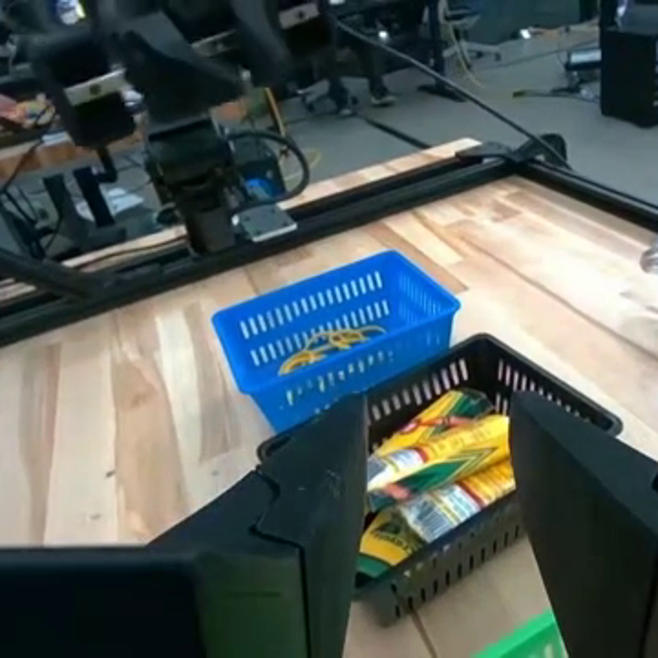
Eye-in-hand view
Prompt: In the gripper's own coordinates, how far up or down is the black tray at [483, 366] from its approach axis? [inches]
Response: The up/down move of the end effector in its own frame that lines it up with the black tray at [483, 366] is 3.8 in down.

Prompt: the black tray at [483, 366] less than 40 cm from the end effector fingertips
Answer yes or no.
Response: Yes

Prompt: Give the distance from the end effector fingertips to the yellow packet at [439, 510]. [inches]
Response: 7.5 in from the fingertips.

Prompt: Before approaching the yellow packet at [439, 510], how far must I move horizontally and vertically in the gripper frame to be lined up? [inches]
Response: The gripper should go 0.5 in to the right and 5.0 in down.

